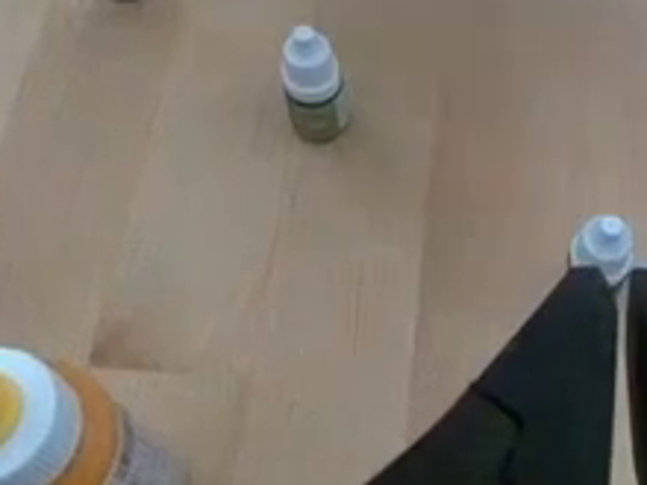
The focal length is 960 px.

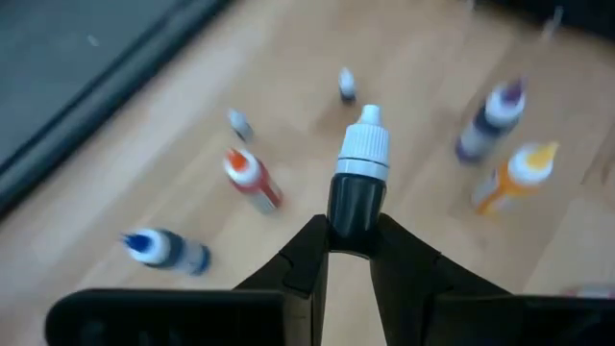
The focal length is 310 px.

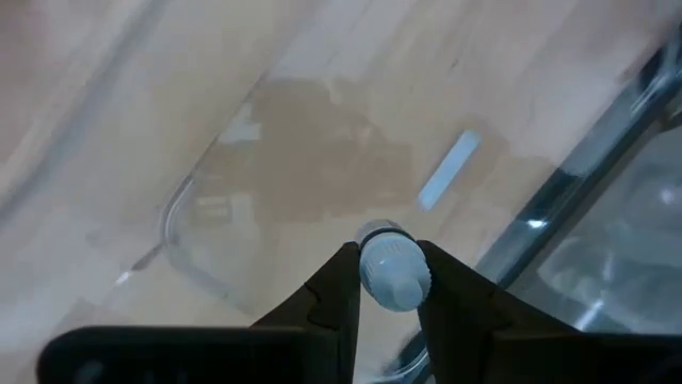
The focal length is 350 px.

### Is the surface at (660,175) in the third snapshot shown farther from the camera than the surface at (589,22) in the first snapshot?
no

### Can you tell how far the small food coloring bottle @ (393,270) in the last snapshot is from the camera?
3.2 inches

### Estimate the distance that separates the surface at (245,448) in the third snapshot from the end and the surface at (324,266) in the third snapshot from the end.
2.3 inches

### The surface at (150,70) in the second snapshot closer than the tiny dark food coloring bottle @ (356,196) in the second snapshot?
no

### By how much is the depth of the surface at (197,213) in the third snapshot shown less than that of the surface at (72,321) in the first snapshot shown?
6.5 inches

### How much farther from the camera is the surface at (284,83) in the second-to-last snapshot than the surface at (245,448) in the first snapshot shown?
5.5 inches

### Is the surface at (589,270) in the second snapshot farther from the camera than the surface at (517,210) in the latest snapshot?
yes

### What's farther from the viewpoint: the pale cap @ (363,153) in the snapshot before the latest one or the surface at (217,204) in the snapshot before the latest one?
the surface at (217,204) in the snapshot before the latest one

